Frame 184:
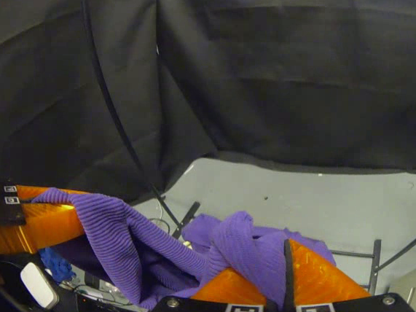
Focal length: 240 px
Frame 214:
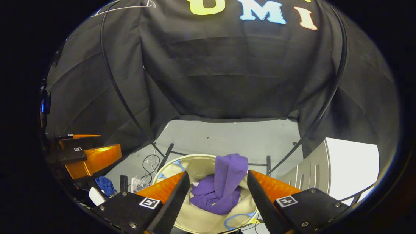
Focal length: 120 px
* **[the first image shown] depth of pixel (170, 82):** 43.7 inches
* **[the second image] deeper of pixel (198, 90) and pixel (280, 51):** pixel (198, 90)
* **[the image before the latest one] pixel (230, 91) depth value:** 39.4 inches
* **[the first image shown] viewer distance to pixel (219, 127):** 48.2 inches
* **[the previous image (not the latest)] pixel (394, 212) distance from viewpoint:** 31.6 inches
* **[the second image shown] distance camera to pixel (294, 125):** 41.5 inches
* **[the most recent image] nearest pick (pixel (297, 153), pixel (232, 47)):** pixel (232, 47)
